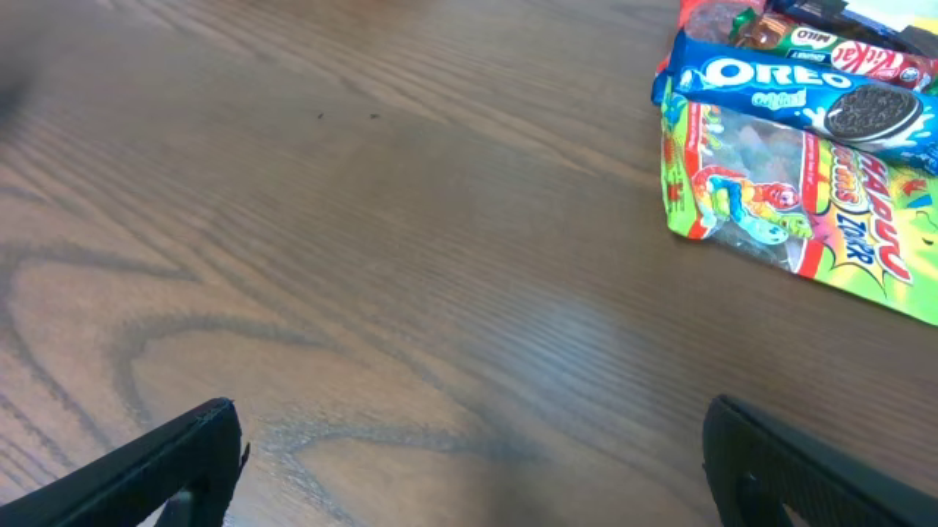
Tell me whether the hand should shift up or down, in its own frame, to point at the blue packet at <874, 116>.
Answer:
up
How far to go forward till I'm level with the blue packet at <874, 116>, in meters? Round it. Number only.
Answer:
0.24
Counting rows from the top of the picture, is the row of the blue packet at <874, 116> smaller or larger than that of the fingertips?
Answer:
smaller
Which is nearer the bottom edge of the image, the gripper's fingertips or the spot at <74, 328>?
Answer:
the gripper's fingertips
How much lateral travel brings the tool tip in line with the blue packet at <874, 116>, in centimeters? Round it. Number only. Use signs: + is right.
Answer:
26
